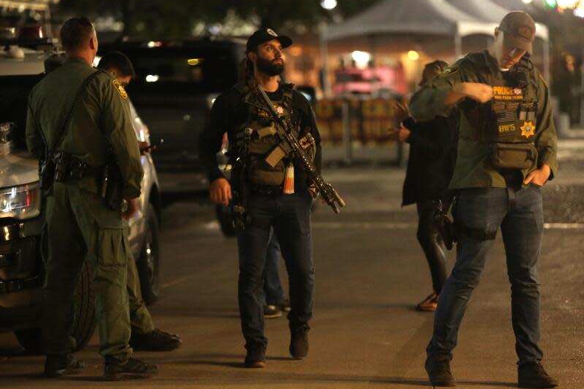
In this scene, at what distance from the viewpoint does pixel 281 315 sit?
17000 mm

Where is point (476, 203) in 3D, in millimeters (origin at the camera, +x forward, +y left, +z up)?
(12296, -928, -46)

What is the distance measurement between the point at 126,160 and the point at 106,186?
20cm

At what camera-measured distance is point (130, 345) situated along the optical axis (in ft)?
49.4

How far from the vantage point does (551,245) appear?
2303 cm

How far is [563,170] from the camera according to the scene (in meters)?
39.2

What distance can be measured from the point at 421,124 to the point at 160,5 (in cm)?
5389

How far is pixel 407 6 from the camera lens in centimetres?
5487

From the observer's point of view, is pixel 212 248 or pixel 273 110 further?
pixel 212 248

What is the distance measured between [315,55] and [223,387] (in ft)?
207

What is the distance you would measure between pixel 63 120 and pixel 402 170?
2847 cm

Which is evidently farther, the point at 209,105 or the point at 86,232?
the point at 209,105

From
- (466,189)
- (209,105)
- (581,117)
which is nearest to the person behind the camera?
(466,189)

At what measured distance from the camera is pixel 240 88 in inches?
539

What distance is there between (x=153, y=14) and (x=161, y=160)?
4932 cm

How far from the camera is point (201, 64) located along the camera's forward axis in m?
24.5

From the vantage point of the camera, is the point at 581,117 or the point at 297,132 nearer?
the point at 297,132

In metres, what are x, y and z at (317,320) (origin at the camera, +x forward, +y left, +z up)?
(16.47, -0.17, -0.85)

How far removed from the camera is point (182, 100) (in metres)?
24.0

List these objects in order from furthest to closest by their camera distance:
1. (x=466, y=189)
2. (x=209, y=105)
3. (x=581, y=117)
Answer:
(x=581, y=117) → (x=209, y=105) → (x=466, y=189)

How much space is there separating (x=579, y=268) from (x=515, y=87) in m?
8.22

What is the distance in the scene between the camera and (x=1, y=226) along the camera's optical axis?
44.2ft

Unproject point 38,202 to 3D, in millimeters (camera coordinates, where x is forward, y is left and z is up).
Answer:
(13932, 1446, -48)
